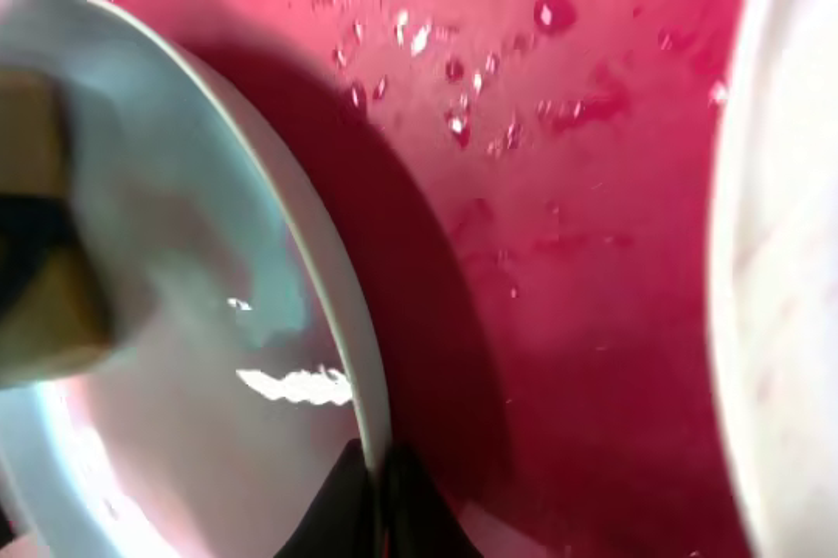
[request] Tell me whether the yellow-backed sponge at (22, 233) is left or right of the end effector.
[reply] left
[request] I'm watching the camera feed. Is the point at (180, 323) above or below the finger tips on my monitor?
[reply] above
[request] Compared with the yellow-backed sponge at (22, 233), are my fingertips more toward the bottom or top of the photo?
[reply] bottom
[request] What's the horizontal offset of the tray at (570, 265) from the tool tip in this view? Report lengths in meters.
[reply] right: 0.028 m
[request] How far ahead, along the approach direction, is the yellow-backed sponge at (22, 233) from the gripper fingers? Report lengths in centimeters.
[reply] 5.4 cm
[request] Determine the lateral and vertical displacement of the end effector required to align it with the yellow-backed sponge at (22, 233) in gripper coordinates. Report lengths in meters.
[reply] left: 0.096 m, then up: 0.026 m
